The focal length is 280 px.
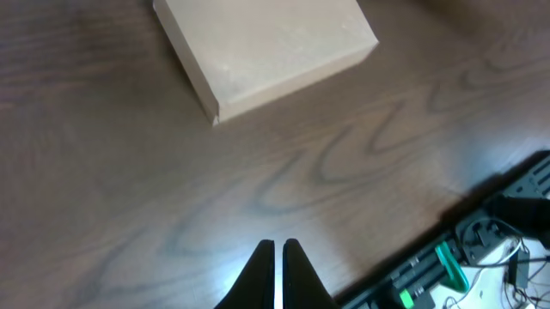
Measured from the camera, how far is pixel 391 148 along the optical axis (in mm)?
431

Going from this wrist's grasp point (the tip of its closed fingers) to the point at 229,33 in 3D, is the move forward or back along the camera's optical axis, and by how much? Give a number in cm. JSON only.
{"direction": "forward", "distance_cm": 17.0}

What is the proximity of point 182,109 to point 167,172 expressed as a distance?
80mm

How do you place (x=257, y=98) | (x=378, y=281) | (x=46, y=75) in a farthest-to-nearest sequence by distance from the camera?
(x=378, y=281)
(x=46, y=75)
(x=257, y=98)

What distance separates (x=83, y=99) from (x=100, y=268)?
192 millimetres

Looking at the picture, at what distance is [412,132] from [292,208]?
0.770 ft

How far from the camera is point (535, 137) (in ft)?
1.727

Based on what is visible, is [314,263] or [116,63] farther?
[314,263]

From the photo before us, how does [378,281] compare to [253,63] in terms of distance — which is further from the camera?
[378,281]

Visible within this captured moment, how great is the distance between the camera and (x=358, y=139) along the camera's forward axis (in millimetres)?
416

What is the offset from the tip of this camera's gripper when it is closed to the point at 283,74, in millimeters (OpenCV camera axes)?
(7, -113, 180)

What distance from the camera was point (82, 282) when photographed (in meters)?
0.301

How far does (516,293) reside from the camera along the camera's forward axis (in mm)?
463

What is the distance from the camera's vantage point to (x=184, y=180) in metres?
0.341

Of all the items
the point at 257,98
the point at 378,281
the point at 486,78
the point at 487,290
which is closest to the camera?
the point at 257,98

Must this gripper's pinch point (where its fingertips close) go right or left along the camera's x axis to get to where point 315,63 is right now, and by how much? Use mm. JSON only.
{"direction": "right", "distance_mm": 41}

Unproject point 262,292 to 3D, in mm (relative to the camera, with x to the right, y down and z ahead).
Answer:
(-3, 30, 61)

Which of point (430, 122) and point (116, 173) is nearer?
point (116, 173)

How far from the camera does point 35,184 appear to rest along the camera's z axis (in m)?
0.298

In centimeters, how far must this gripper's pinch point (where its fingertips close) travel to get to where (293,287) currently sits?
3.4

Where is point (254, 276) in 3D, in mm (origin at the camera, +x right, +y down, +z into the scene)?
(-5, 29, 67)

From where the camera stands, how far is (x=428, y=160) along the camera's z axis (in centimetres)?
44.9

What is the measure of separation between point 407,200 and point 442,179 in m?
0.077

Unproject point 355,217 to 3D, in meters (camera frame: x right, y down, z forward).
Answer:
(0.113, 0.090, 0.402)

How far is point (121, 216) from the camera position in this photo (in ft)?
1.044

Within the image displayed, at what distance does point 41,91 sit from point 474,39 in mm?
672

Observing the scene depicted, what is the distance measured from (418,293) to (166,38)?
49.0 cm
